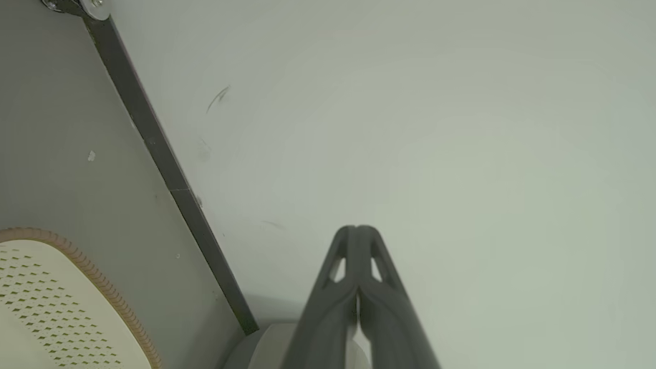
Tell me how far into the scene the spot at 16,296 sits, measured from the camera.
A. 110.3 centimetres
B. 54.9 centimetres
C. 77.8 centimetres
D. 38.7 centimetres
D
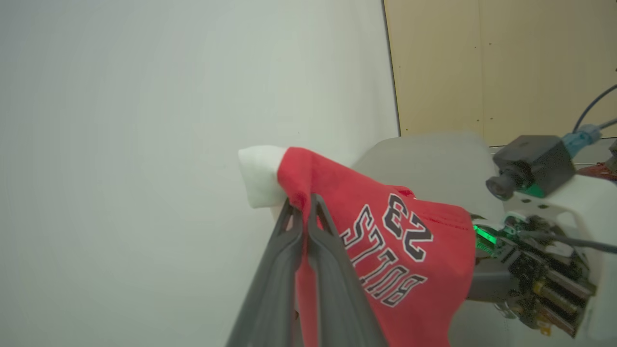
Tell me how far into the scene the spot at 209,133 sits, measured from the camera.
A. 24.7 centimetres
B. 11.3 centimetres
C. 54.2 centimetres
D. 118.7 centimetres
C
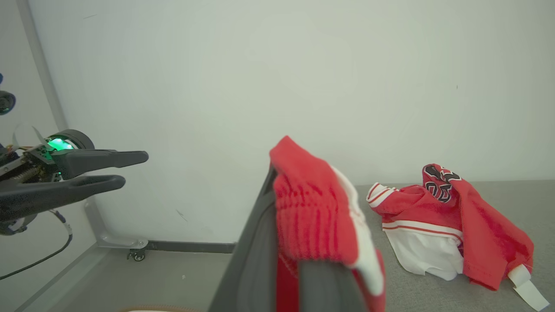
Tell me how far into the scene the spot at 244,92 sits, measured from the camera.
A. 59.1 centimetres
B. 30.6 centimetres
A
